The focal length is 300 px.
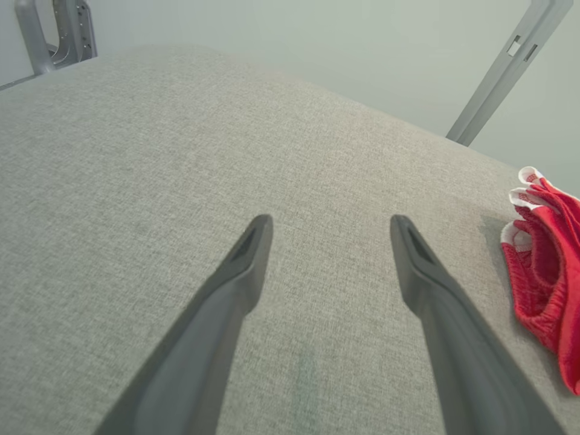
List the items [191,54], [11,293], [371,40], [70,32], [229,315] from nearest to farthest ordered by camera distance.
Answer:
[229,315], [11,293], [191,54], [371,40], [70,32]

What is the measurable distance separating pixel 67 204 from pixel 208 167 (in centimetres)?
8.4

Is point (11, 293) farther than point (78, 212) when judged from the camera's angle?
No

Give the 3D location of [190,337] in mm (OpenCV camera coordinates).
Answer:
(-22, 27, 68)

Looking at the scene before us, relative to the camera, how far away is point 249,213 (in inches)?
7.78

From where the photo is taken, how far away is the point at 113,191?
18.8 centimetres

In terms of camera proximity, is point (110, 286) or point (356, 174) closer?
point (110, 286)

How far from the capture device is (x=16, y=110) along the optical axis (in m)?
0.22

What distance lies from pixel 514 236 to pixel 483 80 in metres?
0.49

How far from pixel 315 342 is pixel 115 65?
12.10 inches

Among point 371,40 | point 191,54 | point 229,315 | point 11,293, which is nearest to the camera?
point 229,315

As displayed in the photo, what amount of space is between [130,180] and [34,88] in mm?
134

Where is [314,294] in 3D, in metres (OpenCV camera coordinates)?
(0.014, 0.044, 0.170)

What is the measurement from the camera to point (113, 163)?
0.665 feet

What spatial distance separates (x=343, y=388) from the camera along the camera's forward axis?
0.14 metres

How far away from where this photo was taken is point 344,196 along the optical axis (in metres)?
0.23

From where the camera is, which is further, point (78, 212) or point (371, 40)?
point (371, 40)

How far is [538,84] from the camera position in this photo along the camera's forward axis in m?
0.54

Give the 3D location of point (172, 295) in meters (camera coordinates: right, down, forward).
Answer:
(-0.058, 0.039, 0.155)

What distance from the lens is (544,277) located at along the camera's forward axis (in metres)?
0.19

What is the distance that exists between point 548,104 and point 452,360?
0.76 metres

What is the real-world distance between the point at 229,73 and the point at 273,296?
0.886 feet

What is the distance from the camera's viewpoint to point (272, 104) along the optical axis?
0.30 meters
